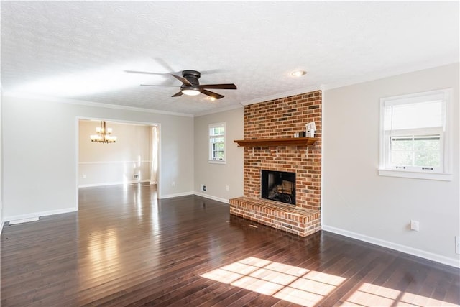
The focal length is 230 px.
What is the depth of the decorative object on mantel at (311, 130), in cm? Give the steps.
Edges: (311, 121), (311, 137)
True size ≈ 28.9 cm
Size in the image = 137 - 121 = 16 px
Distance = focal length · true size / size in the image = 230 · 28.9 / 16 = 415.4 cm
